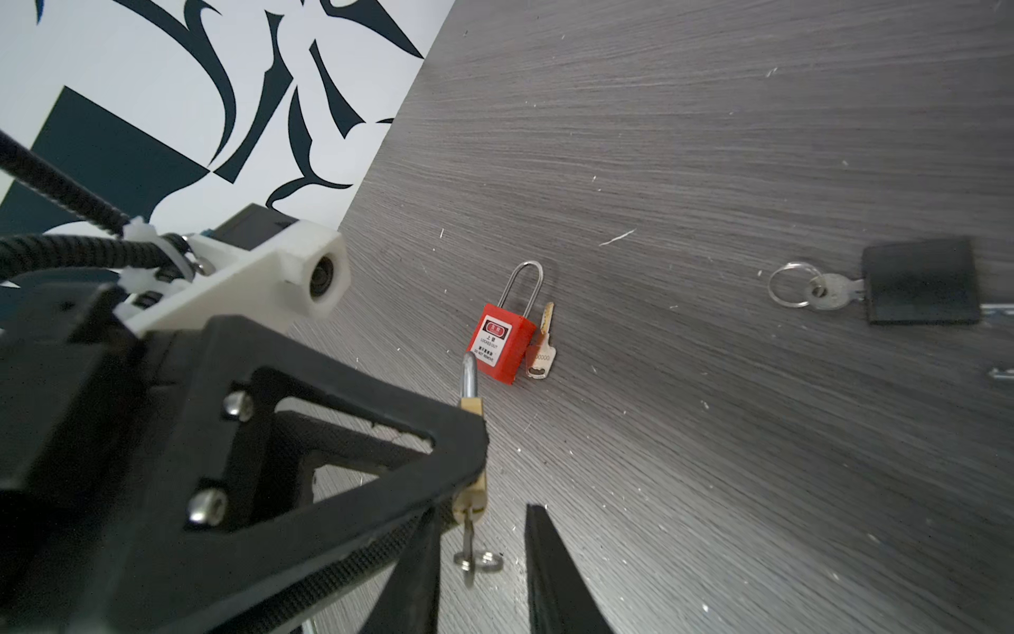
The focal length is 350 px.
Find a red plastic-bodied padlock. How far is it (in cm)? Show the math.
Pixel: (505, 331)
Edge pixels: (485, 306), (536, 329)
Size in pixels = √((536 − 485)² + (329 − 306)²) = 56 px
Physical size ≈ 4.2 cm
Depth = focal length × physical size / size in pixels = 350 × 4.2 / 56 = 26.2 cm
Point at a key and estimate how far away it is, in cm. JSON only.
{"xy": [540, 355], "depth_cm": 25.0}
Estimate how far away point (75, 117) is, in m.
0.394
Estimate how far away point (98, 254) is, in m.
0.120
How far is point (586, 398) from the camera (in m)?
0.221
